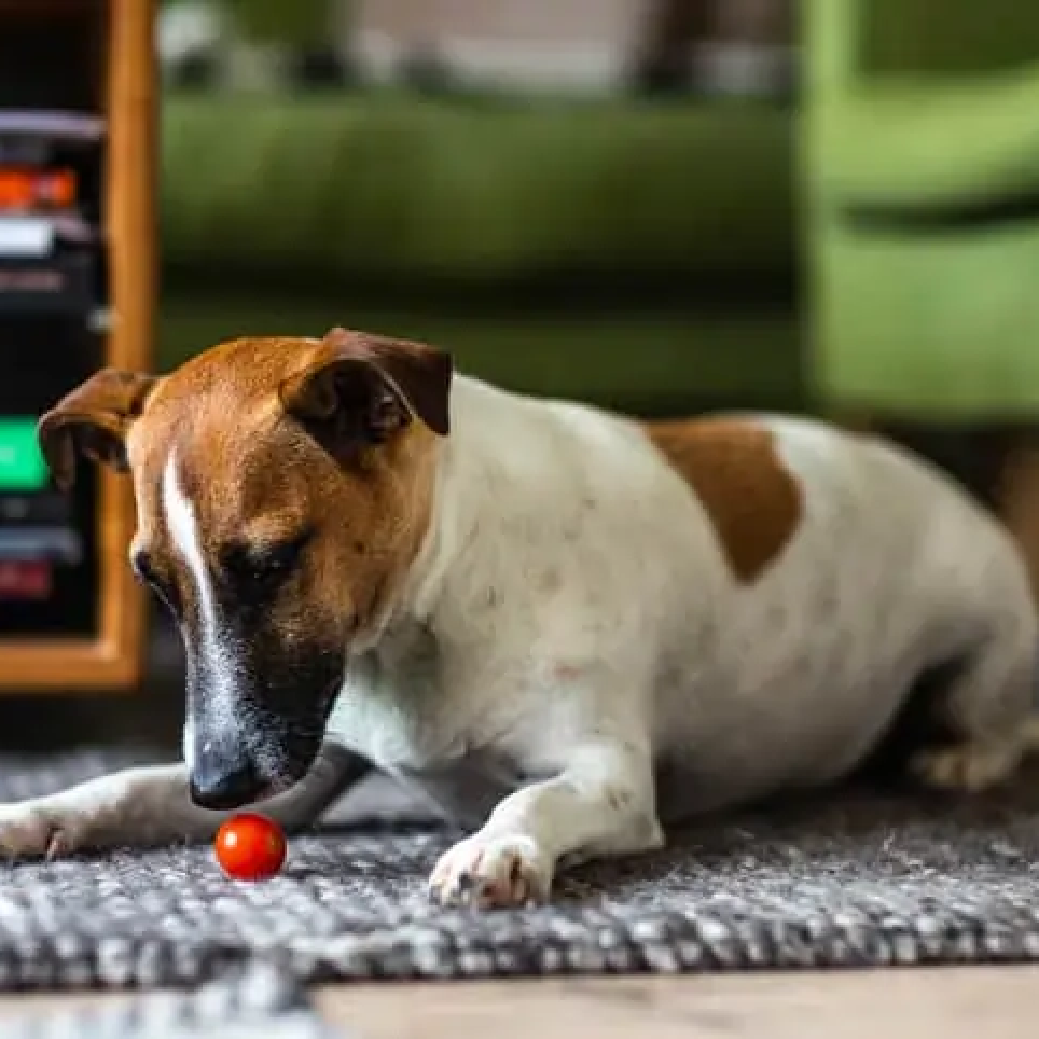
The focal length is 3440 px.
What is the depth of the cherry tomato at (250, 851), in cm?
140.1
